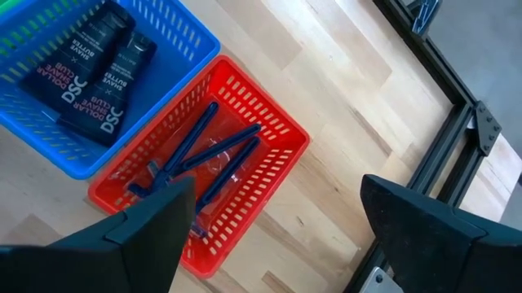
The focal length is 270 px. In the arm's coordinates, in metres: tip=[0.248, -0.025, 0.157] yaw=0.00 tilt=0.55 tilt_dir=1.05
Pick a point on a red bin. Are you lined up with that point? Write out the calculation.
Red bin: at (244, 195)
Going straight down, the gripper lands at: (223, 182)
Offset right in the picture ≈ 0.019 m
Offset up in the picture ≈ -0.013 m
Picture right, in the arm's axes = (cos(yaw), sin(yaw)) = (cos(0.00), sin(0.00)) = (1.000, 0.000)
Picture up, in the arm's axes = (-sin(yaw), cos(yaw)) = (0.000, 1.000)
Move = offset right × picture right + offset up × picture up = 0.019 × (1.000, 0.000) + (-0.013) × (0.000, 1.000) = (0.019, -0.013) m
Target = tip + move = (0.248, -0.025) + (0.019, -0.013) = (0.267, -0.038) m
Length of the move = √(0.019² + (-0.013)²) = 0.023 m
Lined up (within 0.02 m)? 0.023 ≥ 0.02, so no
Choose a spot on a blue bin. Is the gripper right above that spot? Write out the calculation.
Blue bin: at (167, 75)
Going straight down, the gripper lands at: (223, 182)
Offset right in the picture ≈ -0.058 m
Offset up in the picture ≈ 0.104 m
Picture right, in the arm's axes = (cos(yaw), sin(yaw)) = (cos(0.00), sin(0.00)) = (1.000, 0.000)
Picture up, in the arm's axes = (-sin(yaw), cos(yaw)) = (0.000, 1.000)
Move = offset right × picture right + offset up × picture up = -0.058 × (1.000, 0.000) + 0.104 × (0.000, 1.000) = (-0.058, 0.104) m
Target = tip + move = (0.248, -0.025) + (-0.058, 0.104) = (0.190, 0.079) m
Length of the move = √((-0.058)² + 0.104²) = 0.119 m
Lined up (within 0.02 m)? 0.119 ≥ 0.02, so no
